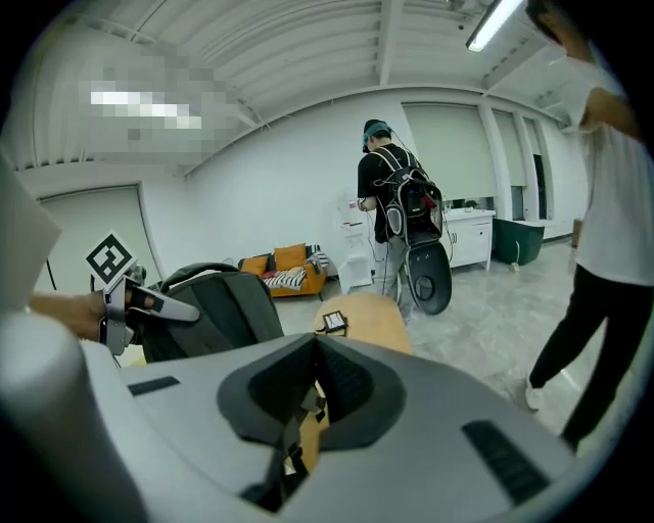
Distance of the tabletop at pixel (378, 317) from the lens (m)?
About 0.74 metres from the camera.

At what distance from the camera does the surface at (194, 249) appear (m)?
2.33 metres from the camera.

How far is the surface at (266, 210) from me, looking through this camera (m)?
It's 2.13 metres away.

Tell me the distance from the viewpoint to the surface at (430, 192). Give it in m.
It's 0.68 metres away.

